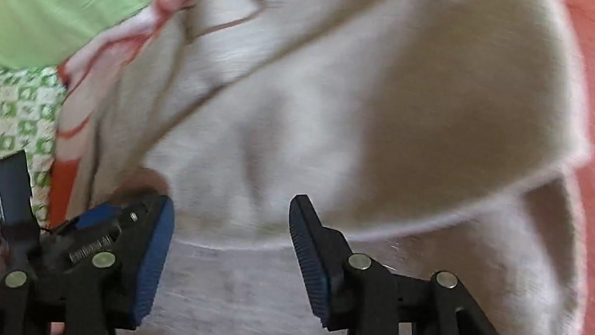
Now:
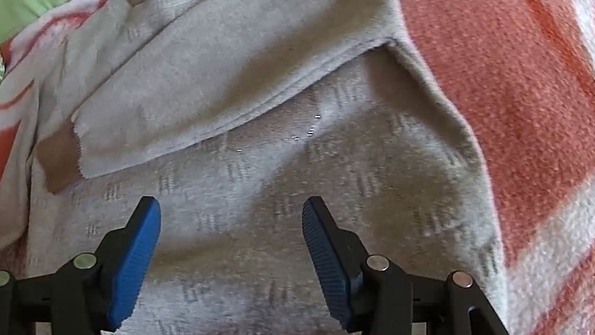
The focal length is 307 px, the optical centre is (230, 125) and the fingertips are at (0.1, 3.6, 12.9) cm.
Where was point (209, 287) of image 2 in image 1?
out of view
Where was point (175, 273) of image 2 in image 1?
out of view
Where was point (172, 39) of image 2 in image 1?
[232, 103]
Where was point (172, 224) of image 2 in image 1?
out of view
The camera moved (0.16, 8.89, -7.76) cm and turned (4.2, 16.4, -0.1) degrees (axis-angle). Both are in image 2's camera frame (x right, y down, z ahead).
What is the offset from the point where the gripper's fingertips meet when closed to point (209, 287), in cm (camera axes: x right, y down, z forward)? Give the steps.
Same point in image 1: out of view, so can't triangulate
Depth by eye: about 18.5 cm
Right of the camera: about -1.4 cm
Down from the camera: about 10.8 cm
From the fingertips = (right, down, depth) - fingertips = (-1.4, 10.8, 18.5) - (0.1, 3.6, 12.9) = (-1.5, 7.2, 5.6) cm
Between the fingers? no
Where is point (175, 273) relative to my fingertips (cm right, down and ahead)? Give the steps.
Same point in image 1: out of view, so can't triangulate
Depth by eye: about 20.6 cm
Right of the camera: about -4.1 cm
Down from the camera: about 11.0 cm
From the fingertips = (right, down, depth) - fingertips = (-4.1, 11.0, 20.6) - (0.1, 3.6, 12.9) = (-4.2, 7.4, 7.7) cm
Between the fingers? no
